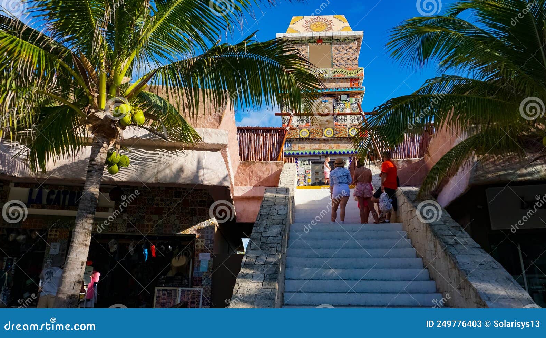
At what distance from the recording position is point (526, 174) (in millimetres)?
7612

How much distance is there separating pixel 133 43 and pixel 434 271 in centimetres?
516

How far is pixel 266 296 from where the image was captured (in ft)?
14.8

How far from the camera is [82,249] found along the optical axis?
4.73m

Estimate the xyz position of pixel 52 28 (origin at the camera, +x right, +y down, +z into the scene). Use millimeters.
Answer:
(-2706, -1718, 4835)

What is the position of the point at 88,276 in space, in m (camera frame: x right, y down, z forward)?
(-3.99, 2.32, 8.56)

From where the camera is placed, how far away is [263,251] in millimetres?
5490

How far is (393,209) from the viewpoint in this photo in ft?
26.3

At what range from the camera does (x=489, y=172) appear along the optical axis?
299 inches

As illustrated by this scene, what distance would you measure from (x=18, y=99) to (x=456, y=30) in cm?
637

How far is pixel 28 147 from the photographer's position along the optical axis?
618cm

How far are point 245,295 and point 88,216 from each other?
2160 mm

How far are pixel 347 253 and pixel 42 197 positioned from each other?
7178mm

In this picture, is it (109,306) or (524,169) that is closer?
(524,169)

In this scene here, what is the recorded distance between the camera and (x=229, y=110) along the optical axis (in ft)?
32.5

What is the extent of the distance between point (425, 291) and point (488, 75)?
366 centimetres

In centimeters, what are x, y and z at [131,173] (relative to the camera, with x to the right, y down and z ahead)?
(-299, 9, 836)

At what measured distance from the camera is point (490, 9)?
20.0 feet

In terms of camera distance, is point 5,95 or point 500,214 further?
point 500,214

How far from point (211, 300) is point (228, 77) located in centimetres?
581
